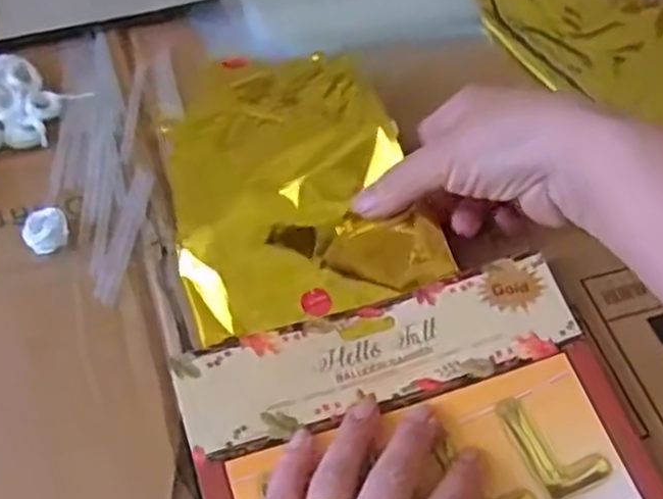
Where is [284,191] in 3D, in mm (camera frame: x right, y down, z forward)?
(-25, -31, 391)

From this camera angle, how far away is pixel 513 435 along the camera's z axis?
33.9 centimetres

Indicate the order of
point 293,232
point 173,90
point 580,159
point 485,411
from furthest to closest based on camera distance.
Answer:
point 173,90, point 293,232, point 485,411, point 580,159

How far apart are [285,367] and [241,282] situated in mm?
50

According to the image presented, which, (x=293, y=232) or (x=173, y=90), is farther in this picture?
(x=173, y=90)

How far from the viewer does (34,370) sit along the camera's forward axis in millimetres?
337

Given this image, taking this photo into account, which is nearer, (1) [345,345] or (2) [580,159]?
(2) [580,159]

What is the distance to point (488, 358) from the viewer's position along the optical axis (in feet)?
1.18

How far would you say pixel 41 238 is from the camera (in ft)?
1.21

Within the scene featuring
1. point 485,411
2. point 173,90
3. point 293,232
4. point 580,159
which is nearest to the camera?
point 580,159

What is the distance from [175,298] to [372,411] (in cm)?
11.4

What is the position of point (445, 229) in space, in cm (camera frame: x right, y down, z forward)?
(5.7, -1.0, 37.3)

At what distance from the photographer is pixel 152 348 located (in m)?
0.35

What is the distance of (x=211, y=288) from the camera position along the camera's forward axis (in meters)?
0.37

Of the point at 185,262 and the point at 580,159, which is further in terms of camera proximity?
the point at 185,262

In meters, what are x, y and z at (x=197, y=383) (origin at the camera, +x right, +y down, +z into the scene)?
(-0.062, 0.062, 0.343)

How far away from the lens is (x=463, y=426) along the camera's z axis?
1.110 ft

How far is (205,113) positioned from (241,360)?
16.0 centimetres

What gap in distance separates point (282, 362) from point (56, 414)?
0.339 feet

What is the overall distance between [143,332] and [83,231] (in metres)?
0.07

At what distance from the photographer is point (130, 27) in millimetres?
480

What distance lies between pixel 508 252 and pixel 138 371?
0.19m

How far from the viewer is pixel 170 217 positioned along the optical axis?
0.39 m
